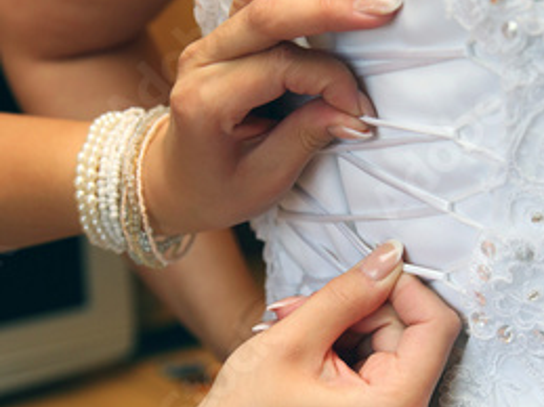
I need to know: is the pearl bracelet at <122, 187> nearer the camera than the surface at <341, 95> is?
no
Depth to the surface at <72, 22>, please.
744 millimetres
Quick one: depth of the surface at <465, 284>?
551 millimetres
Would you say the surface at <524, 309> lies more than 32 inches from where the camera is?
no
